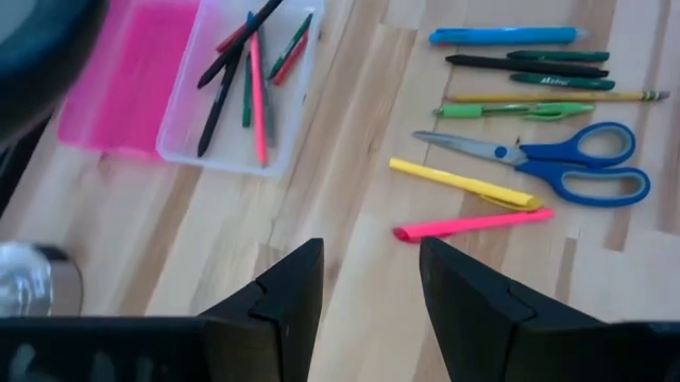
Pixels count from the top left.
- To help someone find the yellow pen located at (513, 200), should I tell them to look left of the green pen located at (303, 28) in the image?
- no
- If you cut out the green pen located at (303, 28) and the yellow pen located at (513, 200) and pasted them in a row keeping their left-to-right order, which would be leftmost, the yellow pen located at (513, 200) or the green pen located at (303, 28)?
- the green pen
